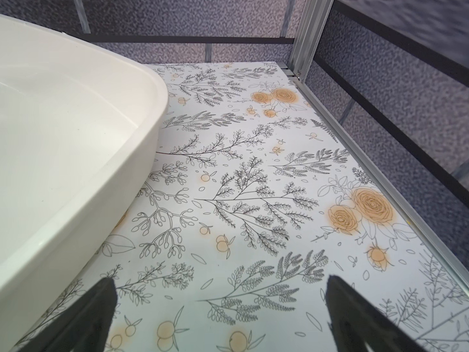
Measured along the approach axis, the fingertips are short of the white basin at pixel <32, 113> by 0.17 m.
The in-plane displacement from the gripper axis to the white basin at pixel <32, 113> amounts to 0.21 m to the left and 0.03 m up.
